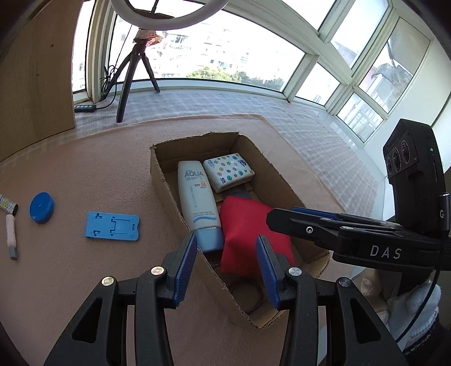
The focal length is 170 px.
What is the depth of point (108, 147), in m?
0.257
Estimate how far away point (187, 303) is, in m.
0.173
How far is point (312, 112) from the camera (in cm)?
91.4
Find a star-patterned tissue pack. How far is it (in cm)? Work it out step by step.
Position in the image: (228, 170)
Endpoints: (223, 155), (235, 186)
Apparent size = √((235 − 223)² + (186 − 155)²) = 33 px
Physical size ≈ 5.6 cm
Depth = focal length × physical size ÷ apparent size = 170 × 5.6 ÷ 33 = 28.8 cm
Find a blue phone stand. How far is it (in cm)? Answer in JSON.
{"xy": [112, 226], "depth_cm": 18.6}
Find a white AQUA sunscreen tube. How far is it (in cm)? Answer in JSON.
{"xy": [197, 200], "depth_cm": 22.0}
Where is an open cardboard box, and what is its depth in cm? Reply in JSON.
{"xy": [161, 172], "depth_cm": 18.9}
